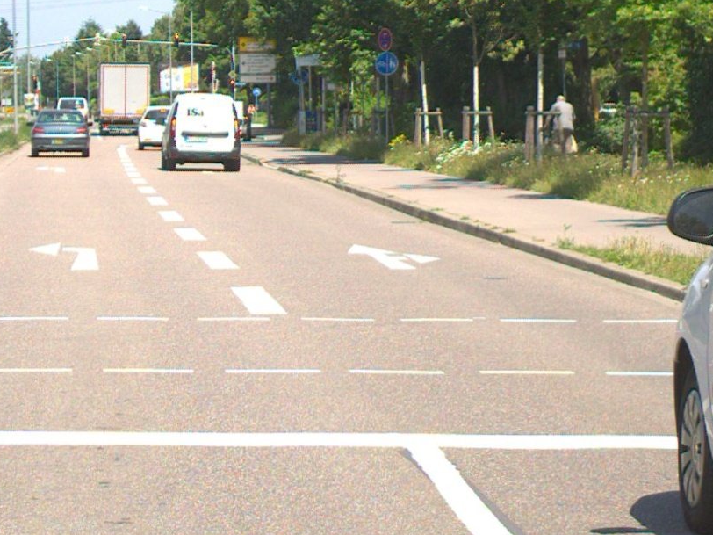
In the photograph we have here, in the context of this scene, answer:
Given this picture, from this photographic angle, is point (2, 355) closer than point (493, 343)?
Yes

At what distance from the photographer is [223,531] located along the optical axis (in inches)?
426

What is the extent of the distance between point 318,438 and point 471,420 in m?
1.18

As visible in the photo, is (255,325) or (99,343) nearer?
(99,343)

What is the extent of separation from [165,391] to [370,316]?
5.63m

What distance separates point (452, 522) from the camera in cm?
1103

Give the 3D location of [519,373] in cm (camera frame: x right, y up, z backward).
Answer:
(92, -60, -1708)

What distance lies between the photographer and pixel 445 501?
11.7 m

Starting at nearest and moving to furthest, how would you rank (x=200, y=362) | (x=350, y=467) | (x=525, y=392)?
(x=350, y=467)
(x=525, y=392)
(x=200, y=362)

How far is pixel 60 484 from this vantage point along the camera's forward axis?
12069 millimetres

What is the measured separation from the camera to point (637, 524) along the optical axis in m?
11.2

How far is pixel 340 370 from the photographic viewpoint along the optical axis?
17193 mm

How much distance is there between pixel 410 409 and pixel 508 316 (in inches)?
253

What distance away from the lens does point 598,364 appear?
58.5ft

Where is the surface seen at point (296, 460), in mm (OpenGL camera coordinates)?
(-259, -819, -12919)

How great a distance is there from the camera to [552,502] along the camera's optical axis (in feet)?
38.2

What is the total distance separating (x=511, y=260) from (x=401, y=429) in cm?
1506

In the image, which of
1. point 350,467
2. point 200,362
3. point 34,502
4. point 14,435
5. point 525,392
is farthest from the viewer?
point 200,362

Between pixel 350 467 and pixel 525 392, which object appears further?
pixel 525 392

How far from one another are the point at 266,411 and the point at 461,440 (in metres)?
1.51

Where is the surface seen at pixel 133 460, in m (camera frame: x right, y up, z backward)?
(-0.95, -0.82, -12.79)

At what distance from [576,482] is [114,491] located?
1.94m

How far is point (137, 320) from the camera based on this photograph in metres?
20.7
